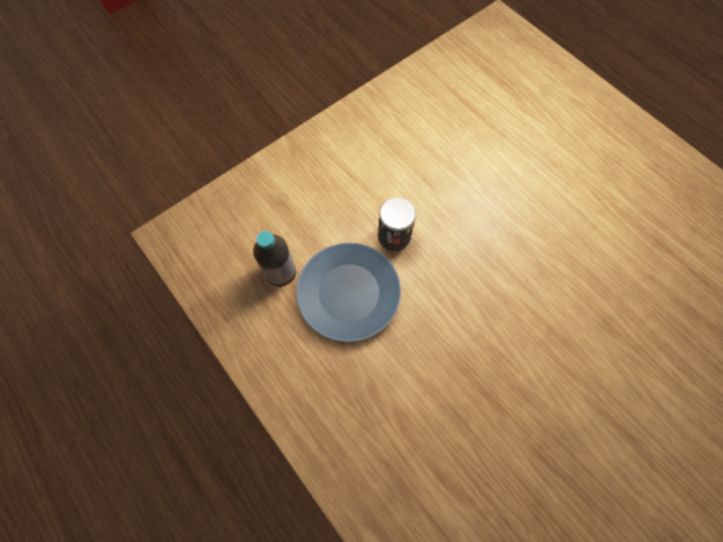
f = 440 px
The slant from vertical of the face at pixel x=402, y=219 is 89 degrees.
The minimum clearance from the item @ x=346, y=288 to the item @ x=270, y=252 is 1.3 cm.
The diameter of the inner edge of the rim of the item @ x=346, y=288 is 21.1 cm.
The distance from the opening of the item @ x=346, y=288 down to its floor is 1.7 cm.
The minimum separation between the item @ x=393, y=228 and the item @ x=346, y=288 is 1.8 cm.
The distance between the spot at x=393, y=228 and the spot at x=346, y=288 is 16.7 cm.
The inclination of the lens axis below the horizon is 69 degrees.
